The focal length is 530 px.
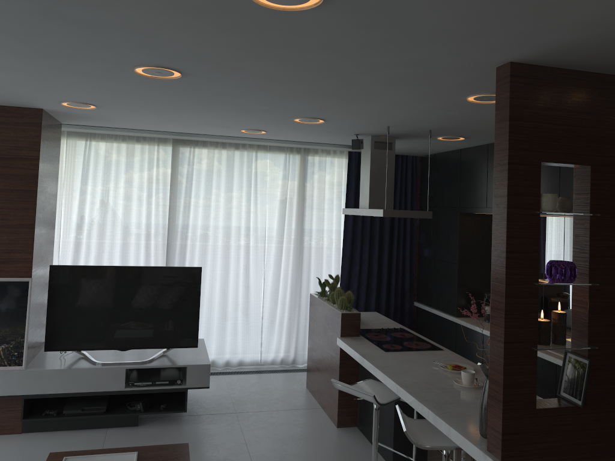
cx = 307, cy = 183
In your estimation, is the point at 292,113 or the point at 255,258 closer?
the point at 292,113

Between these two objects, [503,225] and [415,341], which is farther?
[415,341]

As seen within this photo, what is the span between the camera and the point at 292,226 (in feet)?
20.6

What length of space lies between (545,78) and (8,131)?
386 centimetres

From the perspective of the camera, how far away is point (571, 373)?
2542 millimetres

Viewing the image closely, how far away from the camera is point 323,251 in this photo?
250 inches

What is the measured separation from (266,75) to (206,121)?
180cm

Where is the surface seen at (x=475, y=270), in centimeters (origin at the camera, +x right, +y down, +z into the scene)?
(179, 93, 567)

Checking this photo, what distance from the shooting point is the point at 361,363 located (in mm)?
3939

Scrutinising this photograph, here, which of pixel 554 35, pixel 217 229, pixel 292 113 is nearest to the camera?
pixel 554 35

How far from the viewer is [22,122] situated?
4.20m

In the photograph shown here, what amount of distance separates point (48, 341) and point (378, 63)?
355 cm

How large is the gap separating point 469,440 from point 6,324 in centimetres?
348

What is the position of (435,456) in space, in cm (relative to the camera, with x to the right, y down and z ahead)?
(97, 208, 403)

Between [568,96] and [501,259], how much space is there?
0.84 meters

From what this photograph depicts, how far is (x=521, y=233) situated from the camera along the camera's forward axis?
94.8 inches

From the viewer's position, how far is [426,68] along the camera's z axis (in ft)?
8.58

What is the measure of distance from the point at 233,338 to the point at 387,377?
293cm

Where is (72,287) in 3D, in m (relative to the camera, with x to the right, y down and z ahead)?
(-1.95, 0.86, 4.39)

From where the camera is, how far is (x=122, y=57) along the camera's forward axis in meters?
2.65

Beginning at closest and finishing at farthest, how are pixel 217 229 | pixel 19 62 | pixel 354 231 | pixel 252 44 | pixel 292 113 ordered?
pixel 252 44, pixel 19 62, pixel 292 113, pixel 217 229, pixel 354 231

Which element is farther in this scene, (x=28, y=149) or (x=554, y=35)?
(x=28, y=149)

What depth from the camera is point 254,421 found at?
456cm
